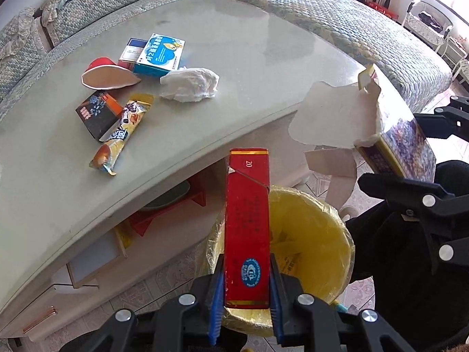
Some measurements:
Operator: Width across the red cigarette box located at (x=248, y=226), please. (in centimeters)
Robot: About 2.2 cm, judging by the image.
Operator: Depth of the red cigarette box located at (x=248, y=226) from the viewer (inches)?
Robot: 4.1 in or so.
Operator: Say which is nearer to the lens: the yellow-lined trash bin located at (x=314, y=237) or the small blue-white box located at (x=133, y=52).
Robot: The small blue-white box is closest.
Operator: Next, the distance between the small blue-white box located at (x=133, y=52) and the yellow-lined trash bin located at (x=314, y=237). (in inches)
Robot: I get 19.2 in.
